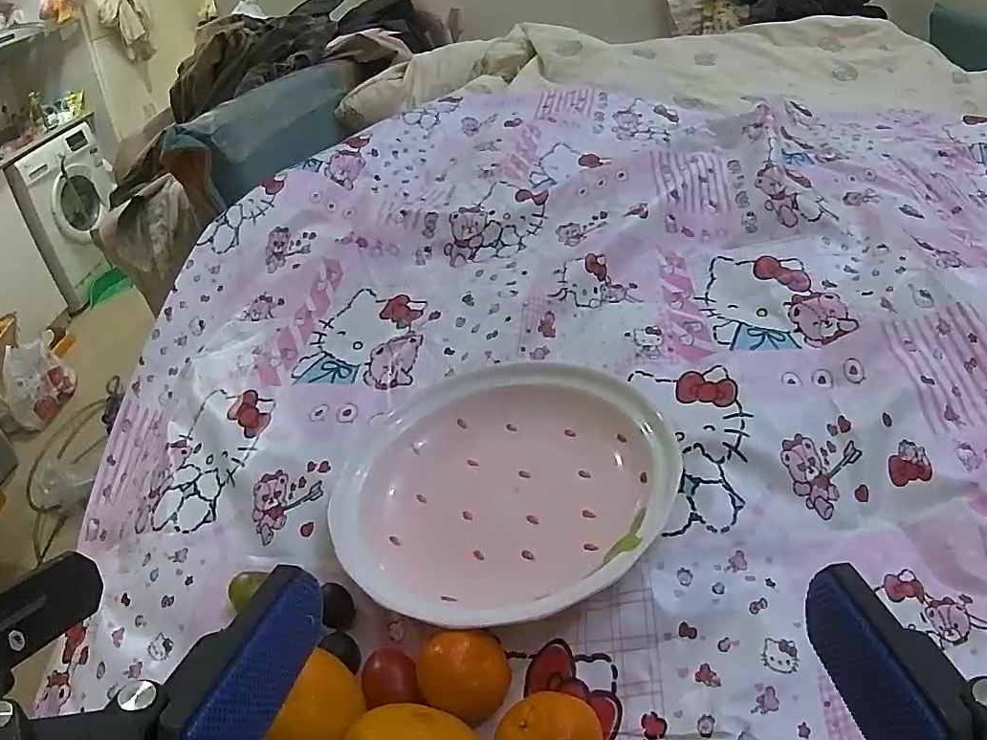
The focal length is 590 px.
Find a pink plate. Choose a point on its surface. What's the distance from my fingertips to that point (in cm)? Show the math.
Where the fingertips would meet: at (568, 567), depth ≈ 12.9 cm
Pink plate: at (507, 486), depth ≈ 34.9 cm
Forward = object depth - fingertip depth = 34.9 - 12.9 = 22.0 cm
Right of the fingertips ≈ -3.5 cm
Down from the fingertips ≈ 1.2 cm
Straight-line distance = √(forward² + right² + down²) = √(22.0² + (-3.5)² + 1.2²) = 22.3 cm
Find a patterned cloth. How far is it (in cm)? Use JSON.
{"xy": [971, 438], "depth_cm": 29.7}
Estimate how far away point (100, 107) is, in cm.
193.5
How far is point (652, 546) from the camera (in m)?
0.290
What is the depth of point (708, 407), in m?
0.358
